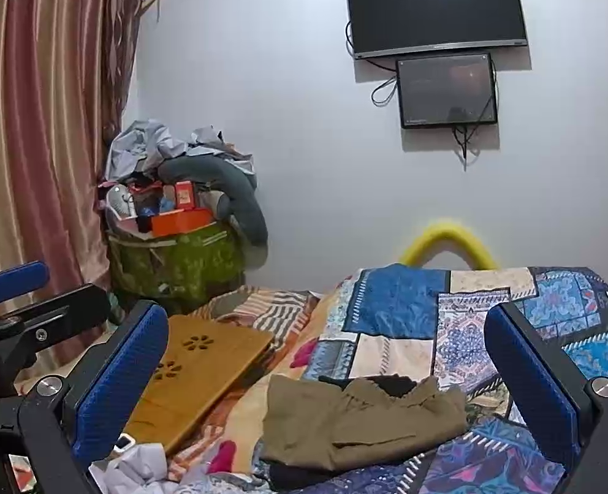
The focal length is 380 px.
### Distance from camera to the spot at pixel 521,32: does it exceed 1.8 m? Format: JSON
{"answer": false}

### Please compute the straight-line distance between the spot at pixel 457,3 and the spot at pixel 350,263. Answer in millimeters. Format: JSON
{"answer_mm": 1252}

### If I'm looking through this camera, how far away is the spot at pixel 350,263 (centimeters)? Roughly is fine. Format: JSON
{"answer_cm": 178}

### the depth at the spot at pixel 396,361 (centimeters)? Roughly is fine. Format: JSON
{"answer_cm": 74}

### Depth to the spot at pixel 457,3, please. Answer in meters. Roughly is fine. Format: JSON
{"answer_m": 1.19}

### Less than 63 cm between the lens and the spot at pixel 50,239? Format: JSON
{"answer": false}

